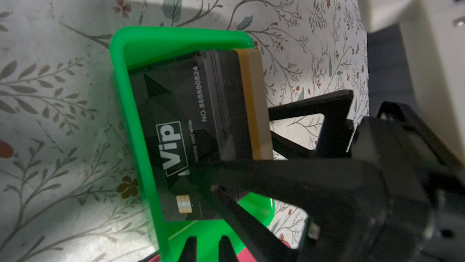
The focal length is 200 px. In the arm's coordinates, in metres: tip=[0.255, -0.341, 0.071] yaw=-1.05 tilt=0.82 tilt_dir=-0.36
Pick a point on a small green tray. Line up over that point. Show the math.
Small green tray: pixel (141, 46)
Spot straight below the gripper: (166, 224)
Gap right in the image ≈ -0.023 m
Gap up in the image ≈ 0.089 m
Image right, in the arm's axes = (cos(yaw), sin(yaw)) = (cos(-1.05), sin(-1.05)) = (0.498, -0.867)
Image up, in the arm's axes = (-sin(yaw), cos(yaw)) = (0.867, 0.498)
Move = gap right × image right + gap up × image up = -0.023 × (0.498, -0.867) + 0.089 × (0.867, 0.498) = (0.066, 0.064) m
New position = tip + move = (0.255, -0.341) + (0.066, 0.064) = (0.321, -0.277) m
Length of the move = √(0.066² + 0.064²) = 0.092 m
Lined up before the move (within 0.02 m)? 0.092 ≥ 0.02, so no
